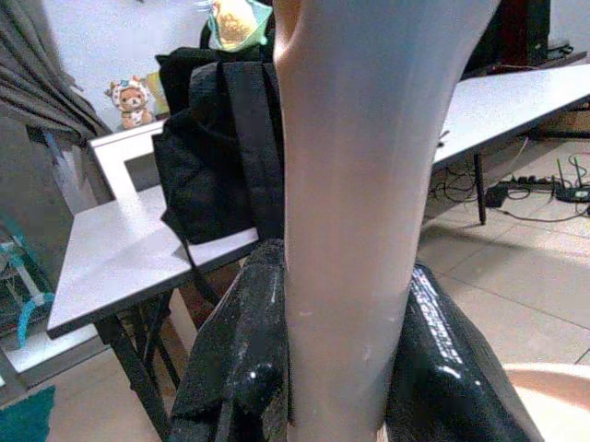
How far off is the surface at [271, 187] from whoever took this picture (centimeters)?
50.6 centimetres
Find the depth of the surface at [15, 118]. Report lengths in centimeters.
123.7 centimetres
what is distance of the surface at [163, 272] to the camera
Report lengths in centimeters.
55.4 centimetres
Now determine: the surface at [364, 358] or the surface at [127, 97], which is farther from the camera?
the surface at [127, 97]
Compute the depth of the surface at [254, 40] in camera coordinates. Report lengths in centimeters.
47.5 centimetres
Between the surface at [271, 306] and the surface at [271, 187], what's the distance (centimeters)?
44.8 centimetres
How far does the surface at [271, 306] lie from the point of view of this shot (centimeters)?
6.4 centimetres
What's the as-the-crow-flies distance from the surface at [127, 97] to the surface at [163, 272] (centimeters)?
101.9 centimetres
